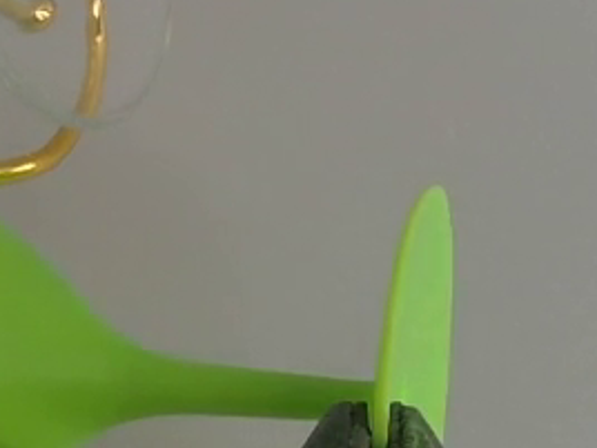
What's the depth of pixel (261, 36) in this frame, in centimetres? Leave out the unit.
Answer:
36.5
Need the closer of pixel (288, 235) and pixel (468, 442) to the camera.
Answer:
pixel (468, 442)
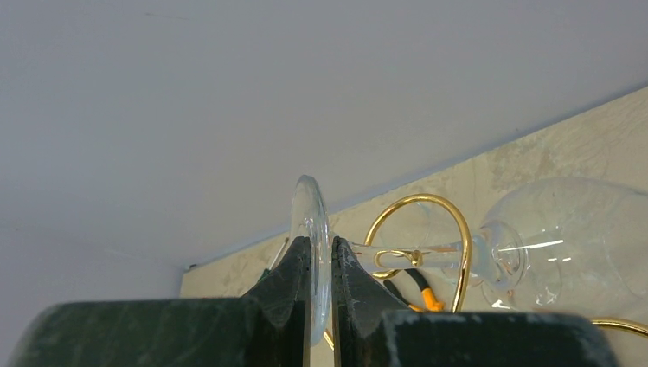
What's the depth of pixel (217, 7) in this frame, in centimetres? Leave out the unit.
Answer:
32.6
Need the closer of pixel (13, 238) and pixel (223, 79) to the camera.
Answer:
pixel (223, 79)
